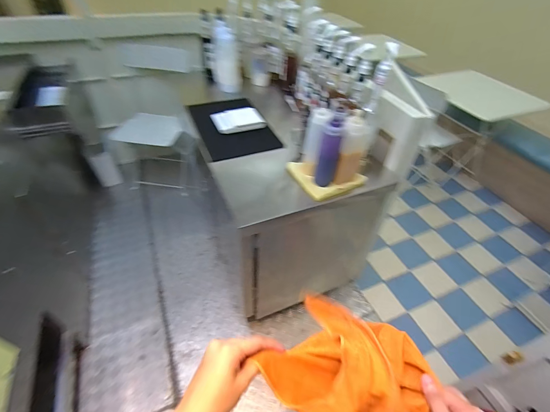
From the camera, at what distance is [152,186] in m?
1.97

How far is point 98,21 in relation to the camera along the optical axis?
5.238 feet

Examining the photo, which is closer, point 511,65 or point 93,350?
point 93,350

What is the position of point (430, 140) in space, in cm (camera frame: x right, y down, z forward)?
(110.3, -46.2, 198.1)

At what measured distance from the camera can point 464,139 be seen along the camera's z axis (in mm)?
1952

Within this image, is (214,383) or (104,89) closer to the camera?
(214,383)

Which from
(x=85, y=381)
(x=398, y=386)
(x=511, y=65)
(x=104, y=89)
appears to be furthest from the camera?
(x=511, y=65)

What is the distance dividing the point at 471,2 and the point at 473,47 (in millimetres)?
305

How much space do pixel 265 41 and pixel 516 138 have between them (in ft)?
5.37

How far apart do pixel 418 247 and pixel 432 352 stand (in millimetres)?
650

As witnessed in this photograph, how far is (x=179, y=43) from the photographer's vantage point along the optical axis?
1.76 m

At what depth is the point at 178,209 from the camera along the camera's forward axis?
1.87 metres

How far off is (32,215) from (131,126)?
832mm

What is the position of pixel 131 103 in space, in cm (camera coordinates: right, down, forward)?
(-98.1, -70.4, 191.5)

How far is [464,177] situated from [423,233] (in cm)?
60.5

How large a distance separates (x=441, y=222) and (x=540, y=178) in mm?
590

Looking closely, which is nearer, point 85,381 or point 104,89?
point 85,381

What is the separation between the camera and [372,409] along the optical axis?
1.151ft

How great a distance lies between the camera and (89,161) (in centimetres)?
194.6

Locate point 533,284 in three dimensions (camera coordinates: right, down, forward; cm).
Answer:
(146.7, 44.6, 158.7)

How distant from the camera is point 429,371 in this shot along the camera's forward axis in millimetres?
337

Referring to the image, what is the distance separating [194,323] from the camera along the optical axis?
137.6 cm

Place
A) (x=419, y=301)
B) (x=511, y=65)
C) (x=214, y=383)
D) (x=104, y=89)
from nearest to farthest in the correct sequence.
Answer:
(x=214, y=383), (x=419, y=301), (x=104, y=89), (x=511, y=65)
